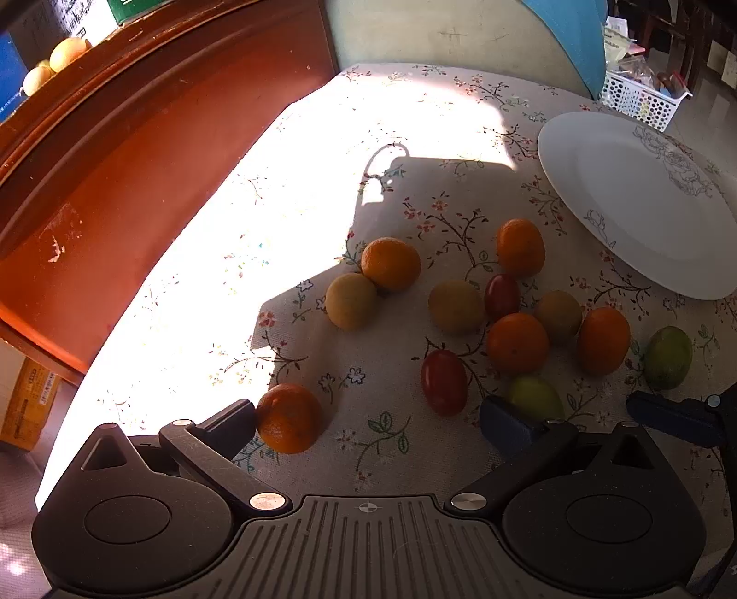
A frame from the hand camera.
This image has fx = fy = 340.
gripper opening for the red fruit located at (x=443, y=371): 2.1 centimeters
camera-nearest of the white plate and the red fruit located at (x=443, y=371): The red fruit
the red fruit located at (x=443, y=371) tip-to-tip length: 3.0 centimeters
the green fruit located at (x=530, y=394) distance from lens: 13.0 centimeters
